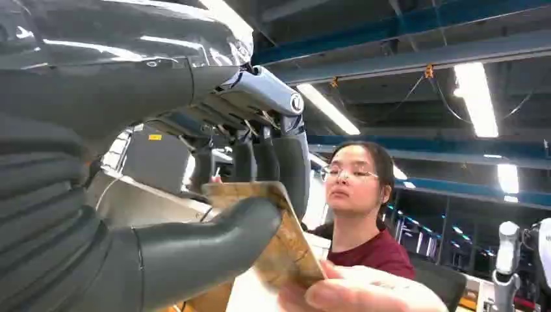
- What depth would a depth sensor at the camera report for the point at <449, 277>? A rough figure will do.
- That's 75 centimetres.
